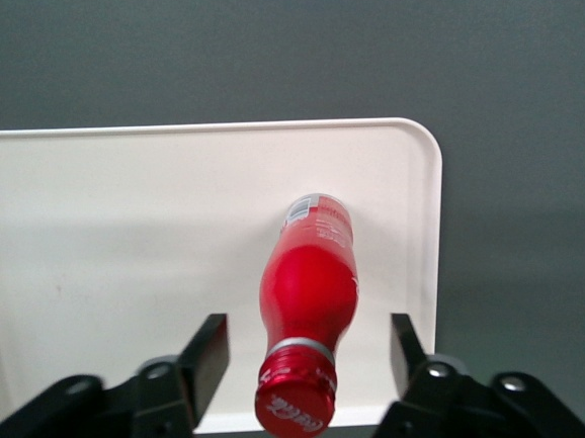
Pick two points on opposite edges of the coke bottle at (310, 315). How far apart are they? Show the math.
Actual size ≈ 3.8 cm
Edges: (261, 314), (352, 317)
Apparent size = √((352 - 261)² + (317 - 314)²) = 91 px
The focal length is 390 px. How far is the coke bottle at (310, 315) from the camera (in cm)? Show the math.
Depth = focal length · actual size / apparent size = 390 · 3.8 / 91 = 16.3 cm
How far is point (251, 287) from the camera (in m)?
0.315
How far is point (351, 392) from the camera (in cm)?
33.7
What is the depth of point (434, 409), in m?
0.085
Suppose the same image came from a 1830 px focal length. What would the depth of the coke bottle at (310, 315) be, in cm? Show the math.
Depth = focal length · actual size / apparent size = 1830 · 3.8 / 91 = 76.4 cm
